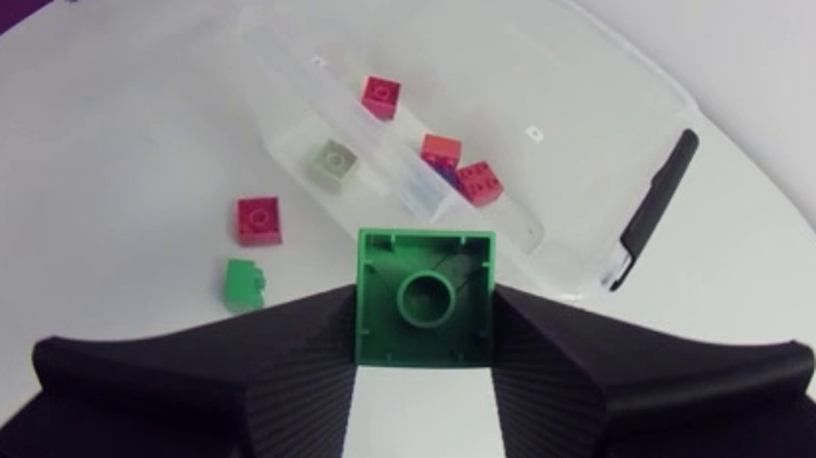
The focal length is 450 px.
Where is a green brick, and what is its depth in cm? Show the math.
Position in the image: (423, 269)
Edge pixels: (423, 366), (426, 232)
Size in the image = √((426 − 423)² + (366 − 232)²) = 134 px
Physical size ≈ 3.0 cm
Distance from the camera = focal length × physical size ÷ size in the image = 450 × 3.0 ÷ 134 = 10.1 cm
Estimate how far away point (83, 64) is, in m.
0.38
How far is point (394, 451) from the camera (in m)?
0.26
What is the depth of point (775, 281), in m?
0.42
